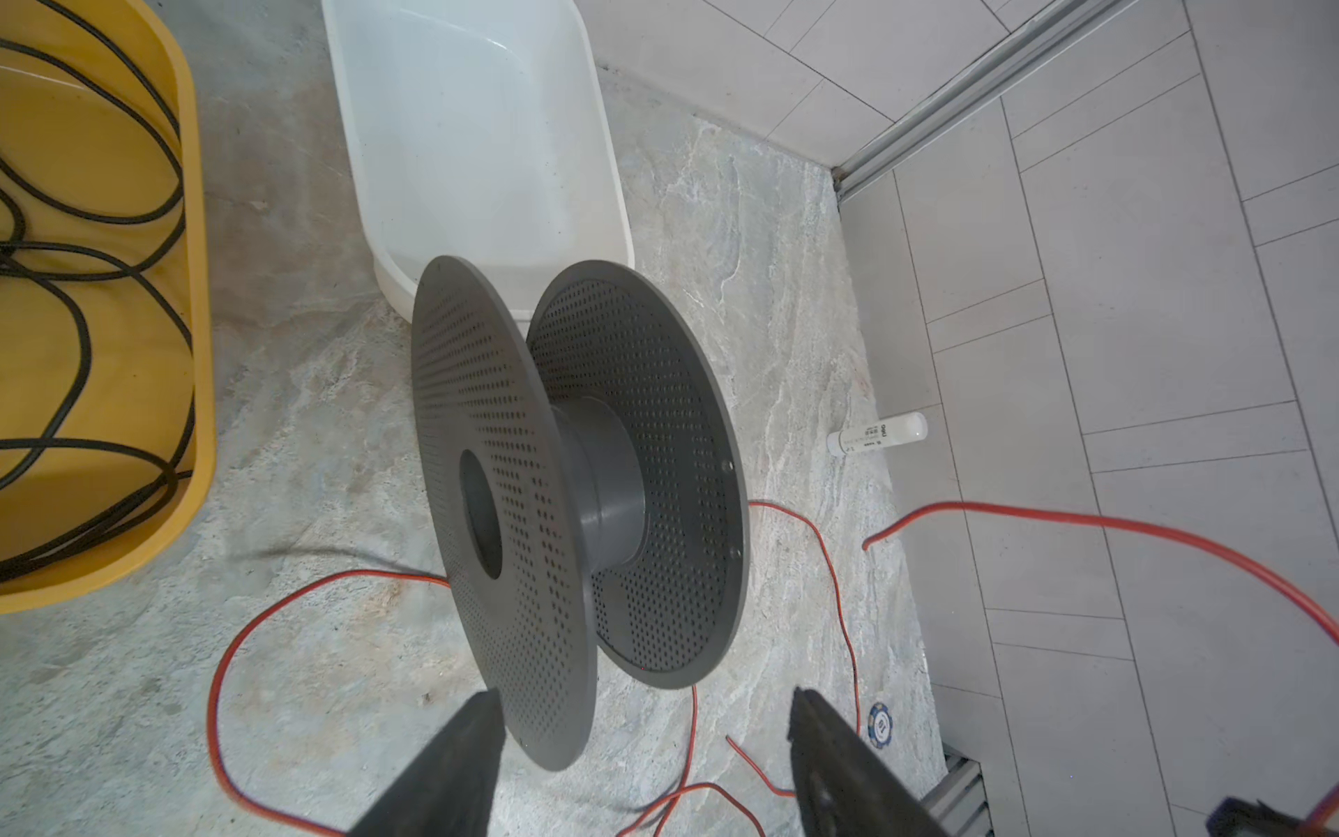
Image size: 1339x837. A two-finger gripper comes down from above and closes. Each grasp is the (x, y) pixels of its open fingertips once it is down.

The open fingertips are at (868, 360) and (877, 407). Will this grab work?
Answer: No

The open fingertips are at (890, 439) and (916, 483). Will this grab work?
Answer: No

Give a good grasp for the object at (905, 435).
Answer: [[884, 407], [894, 455]]

